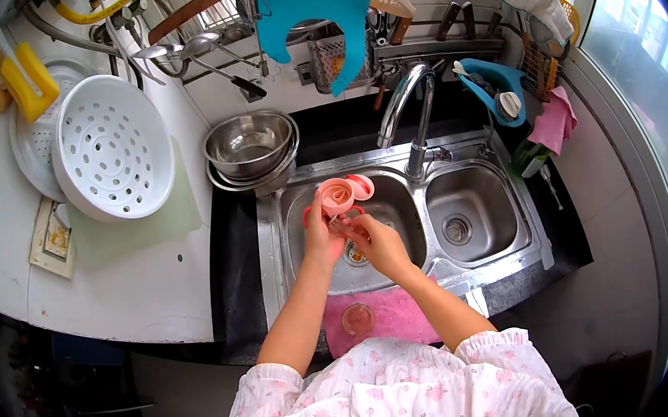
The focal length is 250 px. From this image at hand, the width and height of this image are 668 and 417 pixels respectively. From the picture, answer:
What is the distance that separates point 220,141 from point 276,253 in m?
0.331

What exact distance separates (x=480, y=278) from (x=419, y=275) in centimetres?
29.3

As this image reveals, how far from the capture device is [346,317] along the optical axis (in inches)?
20.69

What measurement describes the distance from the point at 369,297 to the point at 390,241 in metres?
0.219

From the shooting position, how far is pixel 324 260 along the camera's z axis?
0.409 m

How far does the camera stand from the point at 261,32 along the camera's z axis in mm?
313

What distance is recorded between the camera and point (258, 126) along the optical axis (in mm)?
611

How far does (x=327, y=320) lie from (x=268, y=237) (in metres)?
0.263

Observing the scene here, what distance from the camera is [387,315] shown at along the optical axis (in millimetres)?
538

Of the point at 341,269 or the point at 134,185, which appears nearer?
the point at 134,185

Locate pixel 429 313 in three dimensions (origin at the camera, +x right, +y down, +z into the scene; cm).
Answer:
(15.0, 16.5, 35.6)

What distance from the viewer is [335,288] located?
761mm

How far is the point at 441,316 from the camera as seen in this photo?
340mm

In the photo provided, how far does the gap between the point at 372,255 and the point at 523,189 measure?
0.558 m

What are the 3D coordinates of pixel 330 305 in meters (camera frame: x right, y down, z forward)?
(-0.007, 0.230, 0.568)

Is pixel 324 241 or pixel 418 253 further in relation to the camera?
pixel 418 253

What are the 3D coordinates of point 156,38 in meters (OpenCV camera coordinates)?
(-0.319, -0.303, 0.295)

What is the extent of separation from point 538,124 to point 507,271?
38.2 cm

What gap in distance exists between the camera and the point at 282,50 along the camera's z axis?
1.229 ft

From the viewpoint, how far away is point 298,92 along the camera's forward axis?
0.689 meters
